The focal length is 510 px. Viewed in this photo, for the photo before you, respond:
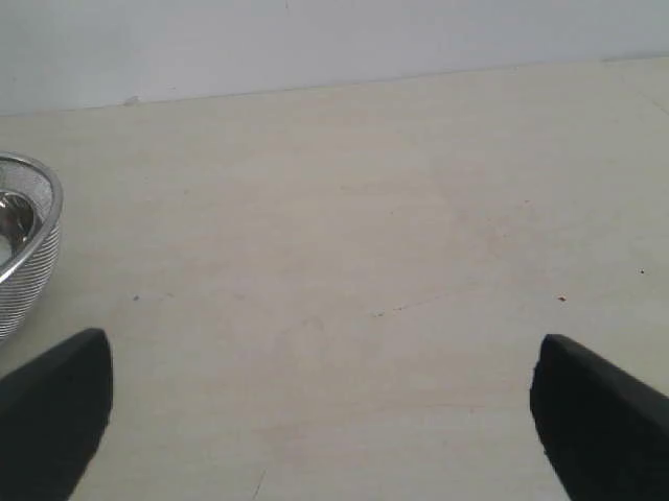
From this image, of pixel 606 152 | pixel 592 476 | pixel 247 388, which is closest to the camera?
pixel 592 476

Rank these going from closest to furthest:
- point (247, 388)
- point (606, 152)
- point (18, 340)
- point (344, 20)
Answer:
point (247, 388) < point (18, 340) < point (606, 152) < point (344, 20)

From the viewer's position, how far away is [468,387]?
0.967 feet

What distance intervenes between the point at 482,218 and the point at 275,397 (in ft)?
0.733

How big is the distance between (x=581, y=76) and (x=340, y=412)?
54.0cm

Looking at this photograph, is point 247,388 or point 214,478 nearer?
point 214,478

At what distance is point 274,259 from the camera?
400 millimetres

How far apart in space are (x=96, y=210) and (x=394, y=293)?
29.0 cm

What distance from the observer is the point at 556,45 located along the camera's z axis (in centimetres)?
65.1

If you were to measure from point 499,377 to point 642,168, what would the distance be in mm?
279

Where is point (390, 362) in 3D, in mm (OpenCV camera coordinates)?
(35, 81, 313)

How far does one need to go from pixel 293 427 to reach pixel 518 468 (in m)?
0.117

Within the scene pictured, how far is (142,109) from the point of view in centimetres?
65.5

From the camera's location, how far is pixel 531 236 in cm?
39.8

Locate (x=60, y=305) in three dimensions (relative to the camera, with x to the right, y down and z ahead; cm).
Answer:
(-19.8, 5.5, 37.6)

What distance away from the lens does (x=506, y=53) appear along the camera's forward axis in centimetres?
65.4

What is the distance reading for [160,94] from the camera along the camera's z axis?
65.8cm

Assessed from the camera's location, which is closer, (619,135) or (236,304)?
(236,304)

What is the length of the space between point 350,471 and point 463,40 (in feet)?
1.773

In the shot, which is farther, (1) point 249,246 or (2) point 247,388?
(1) point 249,246

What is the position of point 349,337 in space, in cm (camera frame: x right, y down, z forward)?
(1.1, 7.0, 33.1)

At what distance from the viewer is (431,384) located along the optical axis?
11.76 inches

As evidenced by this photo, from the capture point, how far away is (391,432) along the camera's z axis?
0.907 feet
